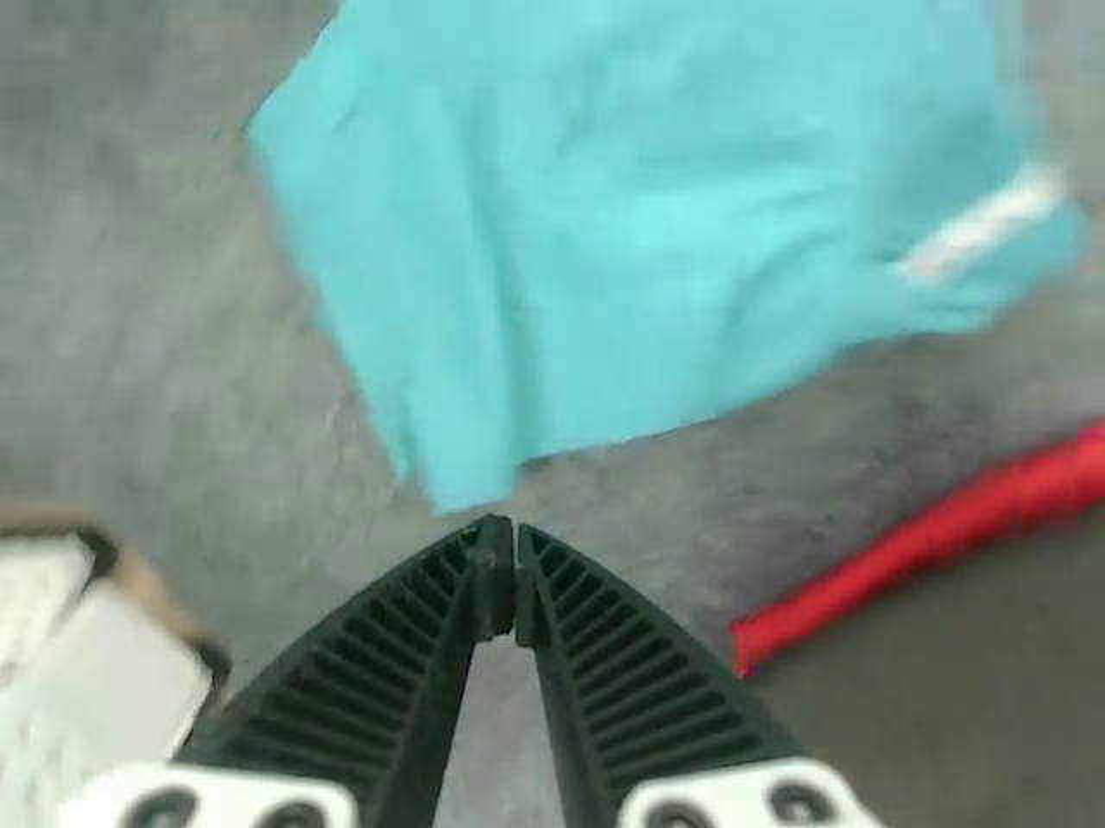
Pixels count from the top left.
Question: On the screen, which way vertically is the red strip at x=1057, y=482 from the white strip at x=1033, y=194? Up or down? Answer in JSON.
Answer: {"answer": "down"}

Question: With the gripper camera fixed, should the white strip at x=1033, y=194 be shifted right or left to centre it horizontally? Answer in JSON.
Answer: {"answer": "left"}

